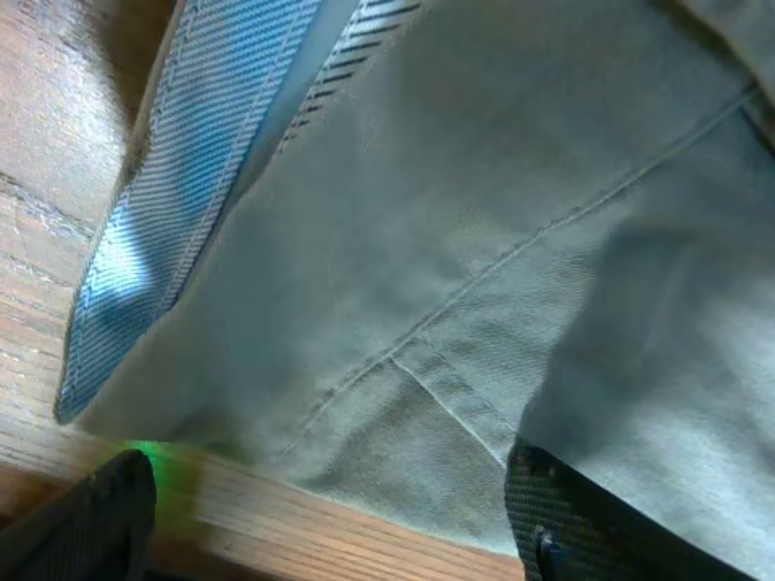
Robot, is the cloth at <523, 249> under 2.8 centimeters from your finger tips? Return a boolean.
false
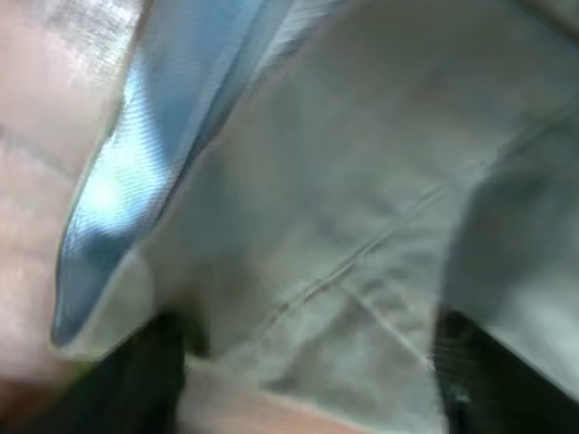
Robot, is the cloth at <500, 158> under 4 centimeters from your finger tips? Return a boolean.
false
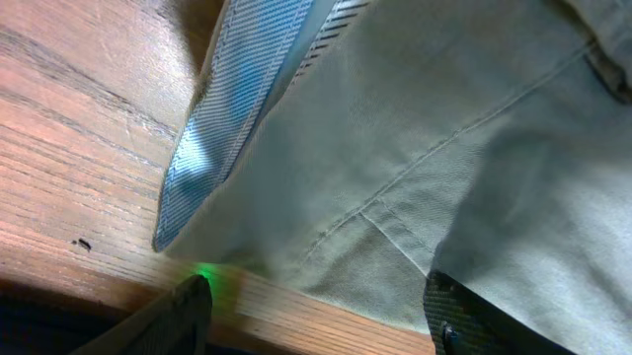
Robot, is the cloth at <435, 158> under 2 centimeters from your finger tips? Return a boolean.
false
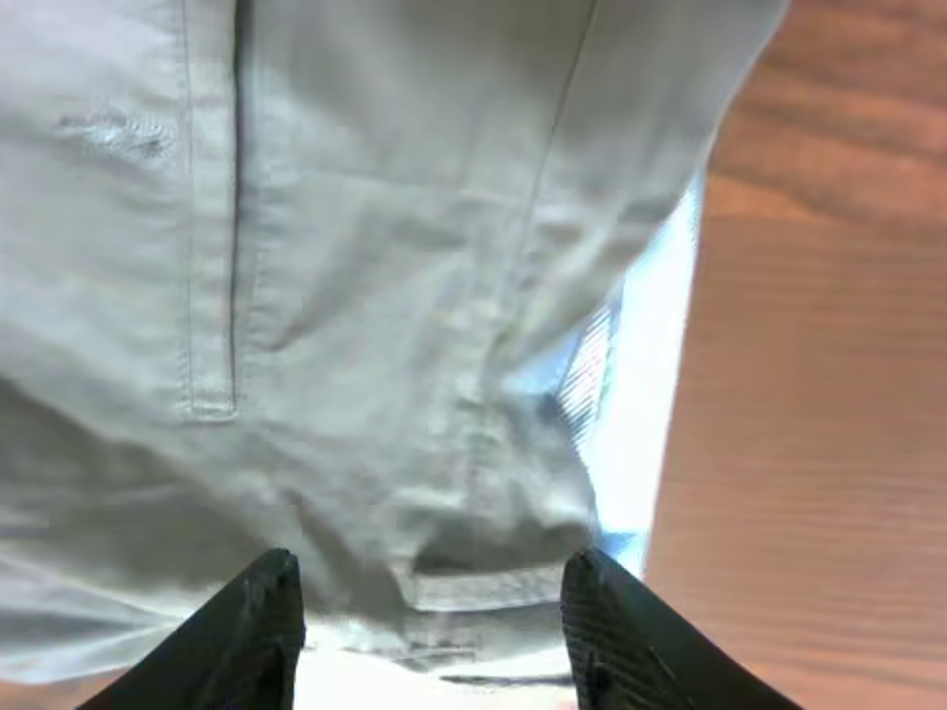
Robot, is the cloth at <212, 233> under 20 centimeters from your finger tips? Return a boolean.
true
